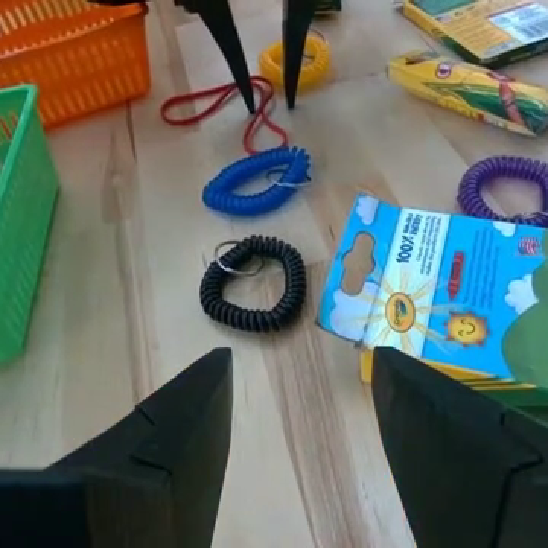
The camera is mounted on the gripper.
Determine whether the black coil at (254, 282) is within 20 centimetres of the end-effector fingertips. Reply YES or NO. YES
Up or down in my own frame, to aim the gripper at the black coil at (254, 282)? down
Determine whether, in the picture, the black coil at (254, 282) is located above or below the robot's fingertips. above
